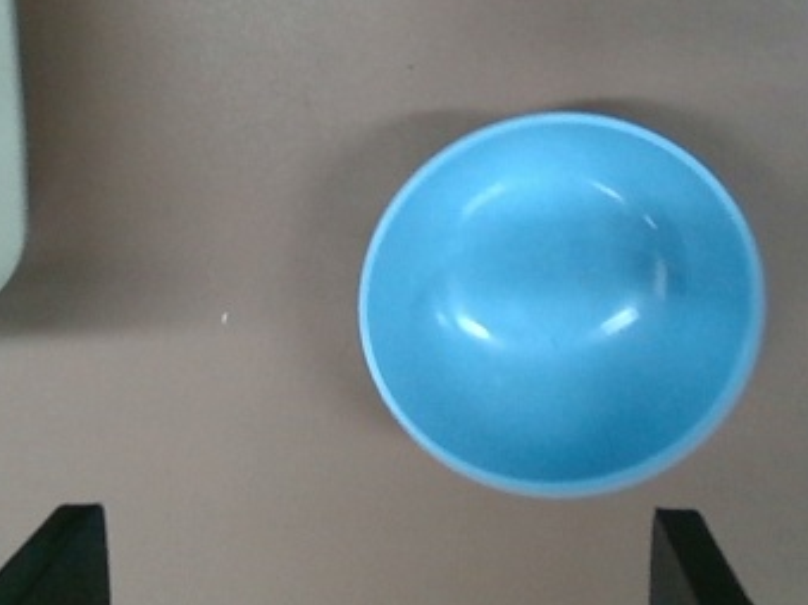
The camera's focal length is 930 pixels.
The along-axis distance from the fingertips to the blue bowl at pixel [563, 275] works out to 18.6 cm.
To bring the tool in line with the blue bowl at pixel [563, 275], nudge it right.
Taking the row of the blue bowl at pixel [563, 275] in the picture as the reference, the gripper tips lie below it.
